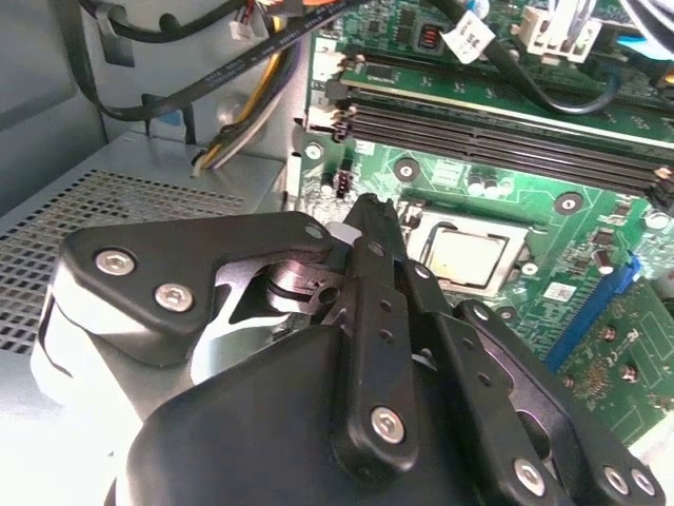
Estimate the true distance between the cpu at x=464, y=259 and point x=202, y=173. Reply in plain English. A string stretched from the cpu at x=464, y=259 to point x=202, y=173 would measure 5 in.
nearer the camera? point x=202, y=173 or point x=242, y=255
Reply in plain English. Comparing point x=202, y=173 with point x=242, y=255, the nearer to the camera is point x=242, y=255.
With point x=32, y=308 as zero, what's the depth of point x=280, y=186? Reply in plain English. How much farther point x=280, y=186 is than point x=32, y=308 from the camera: 3 in.
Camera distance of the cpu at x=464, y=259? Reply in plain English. The distance between the camera and the cpu at x=464, y=259 comes out to 8 in.
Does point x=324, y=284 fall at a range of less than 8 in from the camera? yes
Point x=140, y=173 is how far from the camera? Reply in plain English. From the lens, point x=140, y=173 is about 7 in away.
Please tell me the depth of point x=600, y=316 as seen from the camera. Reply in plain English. Seen from the camera, point x=600, y=316 lies at a depth of 8 in.
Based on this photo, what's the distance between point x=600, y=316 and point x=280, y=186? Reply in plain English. Point x=600, y=316 and point x=280, y=186 sit about 7 in from each other.
